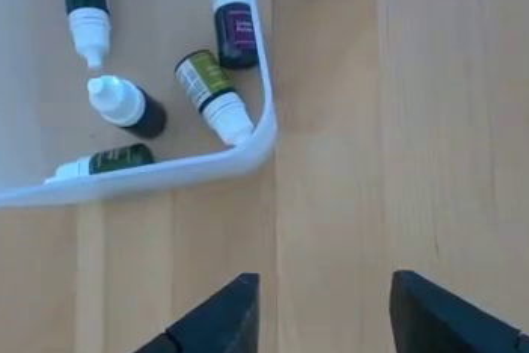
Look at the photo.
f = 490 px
Based on the photo, is the white cap at column 116, row 97 too wide to grip with fingers that open to 10 mm? Answer yes or no.
Answer:
yes
Is the white cap at column 116, row 97 positioned on the right or on the left of the bottle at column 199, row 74, as seen in the image?
Answer:
left
